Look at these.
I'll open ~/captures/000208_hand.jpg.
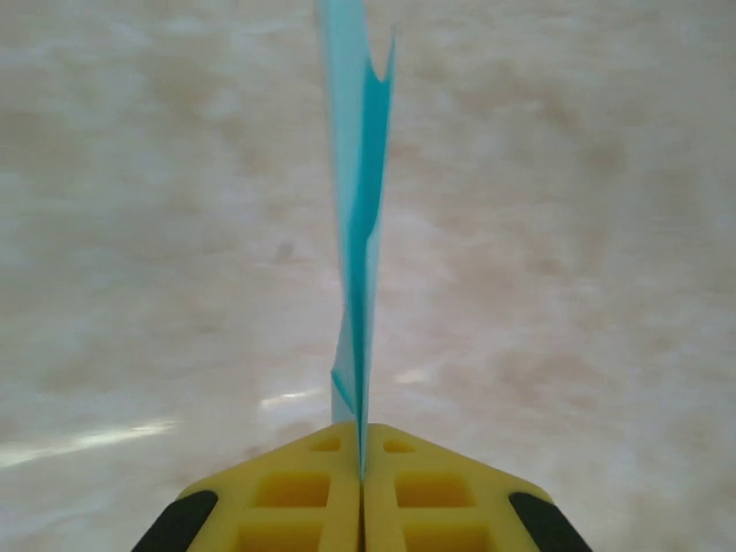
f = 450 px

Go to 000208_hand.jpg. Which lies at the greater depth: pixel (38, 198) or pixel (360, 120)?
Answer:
Pixel (360, 120).
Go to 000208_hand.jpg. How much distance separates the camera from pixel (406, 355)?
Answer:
27.4 centimeters.
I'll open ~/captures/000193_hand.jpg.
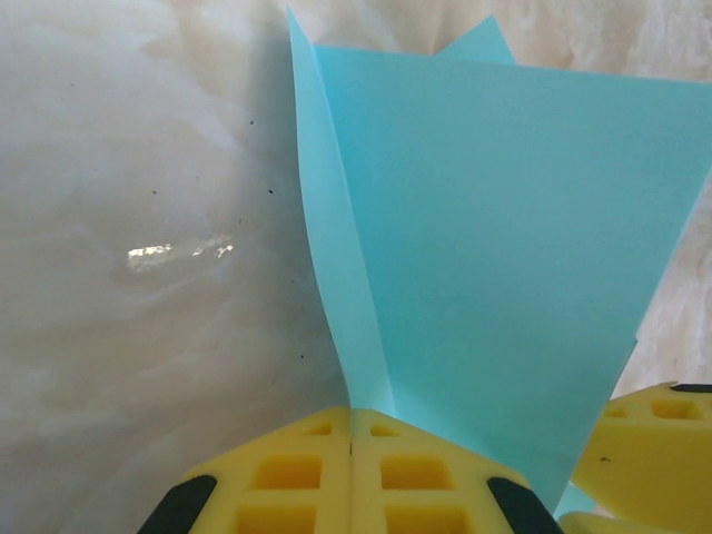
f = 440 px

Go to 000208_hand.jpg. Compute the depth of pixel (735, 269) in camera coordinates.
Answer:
38.7 centimeters.
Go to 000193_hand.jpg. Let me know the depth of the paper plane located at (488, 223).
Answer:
9.8 centimeters.
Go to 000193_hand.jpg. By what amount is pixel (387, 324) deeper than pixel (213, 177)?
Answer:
2.3 centimeters.
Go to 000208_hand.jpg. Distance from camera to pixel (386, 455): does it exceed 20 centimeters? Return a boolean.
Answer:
False
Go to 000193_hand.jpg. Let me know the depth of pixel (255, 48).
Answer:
9.2 centimeters.
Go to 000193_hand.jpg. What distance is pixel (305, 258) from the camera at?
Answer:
10.2 centimeters.
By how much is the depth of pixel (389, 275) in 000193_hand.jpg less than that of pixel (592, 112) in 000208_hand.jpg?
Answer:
26.4 centimeters.
